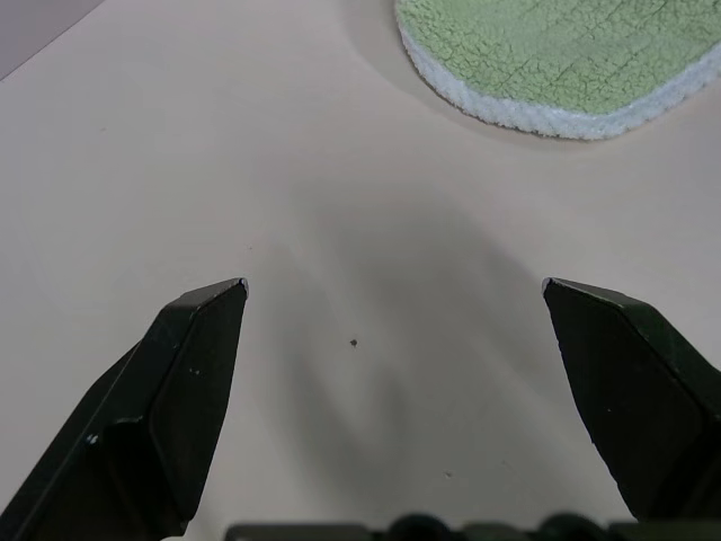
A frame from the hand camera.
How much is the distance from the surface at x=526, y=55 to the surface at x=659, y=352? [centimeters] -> Best guess: 14.2 cm.
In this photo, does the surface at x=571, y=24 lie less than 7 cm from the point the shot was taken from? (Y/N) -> N
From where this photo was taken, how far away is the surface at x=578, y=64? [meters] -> 0.164 m.
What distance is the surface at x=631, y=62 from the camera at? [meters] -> About 0.160 m.
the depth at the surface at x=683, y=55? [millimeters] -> That's 156 mm.
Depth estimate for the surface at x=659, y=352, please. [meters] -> 0.067 m, roughly.
